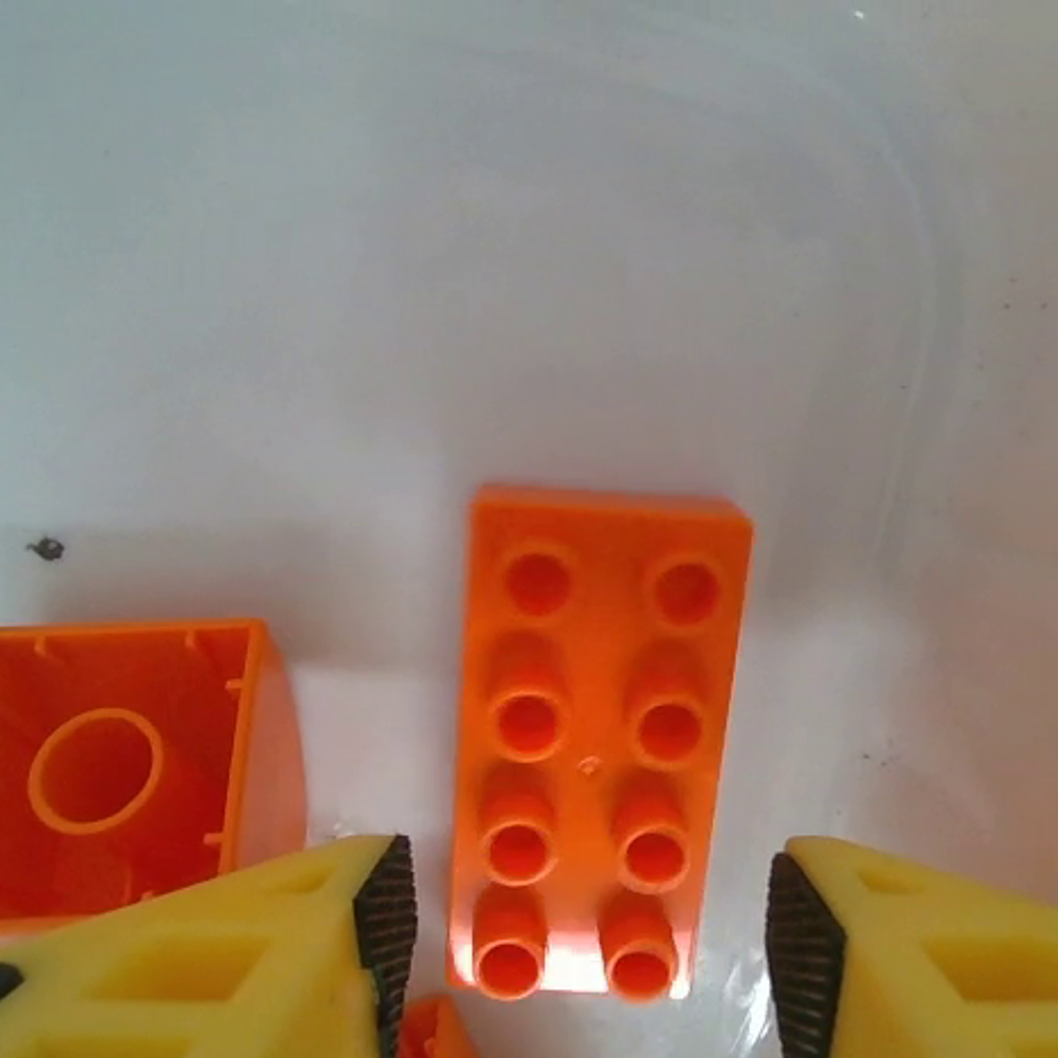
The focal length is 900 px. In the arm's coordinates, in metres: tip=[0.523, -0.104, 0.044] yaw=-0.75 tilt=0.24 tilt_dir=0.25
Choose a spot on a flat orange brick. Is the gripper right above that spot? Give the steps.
Flat orange brick: pixel (595, 736)
Spot straight below the gripper: (578, 821)
Offset right in the image ≈ 0.002 m
Offset up in the image ≈ 0.011 m
Image right, in the arm's axes = (cos(yaw), sin(yaw)) = (cos(-0.75), sin(-0.75)) = (0.732, -0.682)
Image up, in the arm's axes = (-sin(yaw), cos(yaw)) = (0.682, 0.732)
Move = offset right · image right + offset up · image up = 0.002 · (0.732, -0.682) + 0.011 · (0.682, 0.732) = (0.009, 0.007) m
Target = tip + move = (0.523, -0.104) + (0.009, 0.007) = (0.532, -0.097) m
Distance to move = √(0.009² + 0.007²) = 0.011 m
Lined up (within 0.02 m)? 0.011 < 0.02, so yes
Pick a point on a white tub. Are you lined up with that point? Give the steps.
White tub: pixel (548, 273)
Spot straight below the gripper: (578, 821)
Offset right in the image ≈ -0.001 m
Offset up in the image ≈ 0.062 m
Image right, in the arm's axes = (cos(yaw), sin(yaw)) = (cos(-0.75), sin(-0.75)) = (0.732, -0.682)
Image up, in the arm's axes = (-sin(yaw), cos(yaw)) = (0.682, 0.732)
Move = offset right · image right + offset up · image up = -0.001 · (0.732, -0.682) + 0.062 · (0.682, 0.732) = (0.042, 0.046) m
Target = tip + move = (0.523, -0.104) + (0.042, 0.046) = (0.565, -0.058) m
Distance to move = √(0.042² + 0.046²) = 0.062 m
Lined up (within 0.02 m)? 0.062 ≥ 0.02, so no
